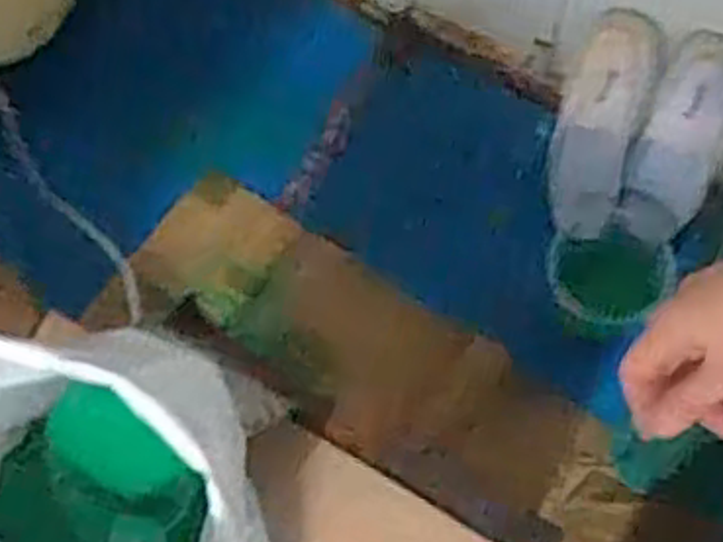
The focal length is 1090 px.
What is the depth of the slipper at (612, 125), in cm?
124.9
